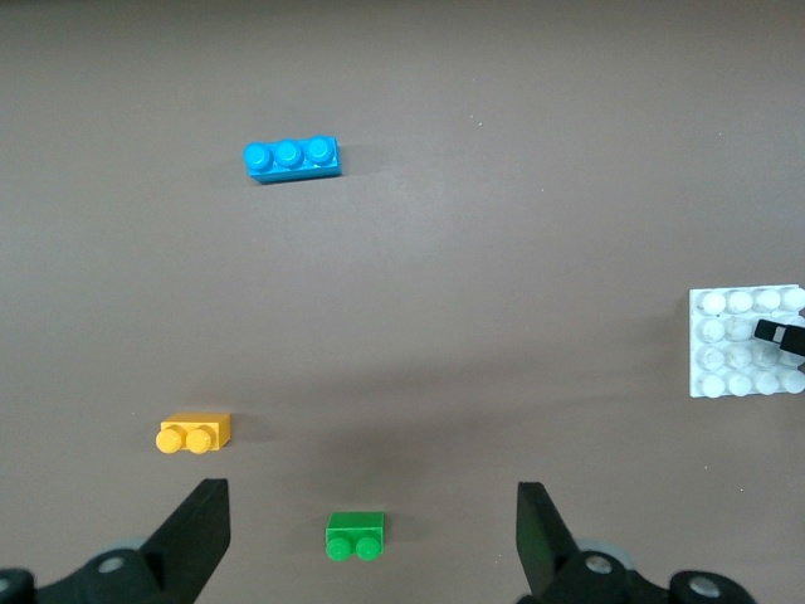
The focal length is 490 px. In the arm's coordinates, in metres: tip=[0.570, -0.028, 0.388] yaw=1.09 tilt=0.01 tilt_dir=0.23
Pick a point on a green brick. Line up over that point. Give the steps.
Green brick: pixel (354, 531)
Where the gripper would land: (394, 328)
Offset right in the picture ≈ -0.049 m
Offset up in the picture ≈ -0.220 m
Picture right, in the arm's axes = (cos(yaw), sin(yaw)) = (cos(1.09), sin(1.09)) = (0.462, 0.887)
Picture up, in the arm's axes = (-sin(yaw), cos(yaw)) = (-0.887, 0.462)
Move = offset right × picture right + offset up × picture up = -0.049 × (0.462, 0.887) + (-0.220) × (-0.887, 0.462) = (0.173, -0.145) m
Target = tip + move = (0.570, -0.028) + (0.173, -0.145) = (0.743, -0.173) m
Length of the move = √(0.173² + (-0.145)²) = 0.226 m
Lined up already (within 0.02 m)? 0.226 ≥ 0.02, so no
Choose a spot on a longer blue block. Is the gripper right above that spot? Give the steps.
Longer blue block: pixel (303, 157)
Where the gripper would land: (394, 328)
Offset right in the picture ≈ -0.089 m
Offset up in the picture ≈ 0.185 m
Picture right, in the arm's axes = (cos(yaw), sin(yaw)) = (cos(1.09), sin(1.09)) = (0.462, 0.887)
Picture up, in the arm's axes = (-sin(yaw), cos(yaw)) = (-0.887, 0.462)
Move = offset right × picture right + offset up × picture up = -0.089 × (0.462, 0.887) + 0.185 × (-0.887, 0.462) = (-0.205, 0.007) m
Target = tip + move = (0.570, -0.028) + (-0.205, 0.007) = (0.365, -0.021) m
Length of the move = √((-0.205)² + 0.007²) = 0.205 m
Lined up (within 0.02 m)? 0.205 ≥ 0.02, so no
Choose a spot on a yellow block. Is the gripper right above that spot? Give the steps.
Yellow block: pixel (199, 433)
Where the gripper would land: (394, 328)
Offset right in the picture ≈ -0.207 m
Offset up in the picture ≈ -0.099 m
Picture right, in the arm's axes = (cos(yaw), sin(yaw)) = (cos(1.09), sin(1.09)) = (0.462, 0.887)
Picture up, in the arm's axes = (-sin(yaw), cos(yaw)) = (-0.887, 0.462)
Move = offset right × picture right + offset up × picture up = -0.207 × (0.462, 0.887) + (-0.099) × (-0.887, 0.462) = (-0.008, -0.229) m
Target = tip + move = (0.570, -0.028) + (-0.008, -0.229) = (0.562, -0.257) m
Length of the move = √((-0.008)² + (-0.229)²) = 0.229 m
Lined up (within 0.02 m)? 0.229 ≥ 0.02, so no
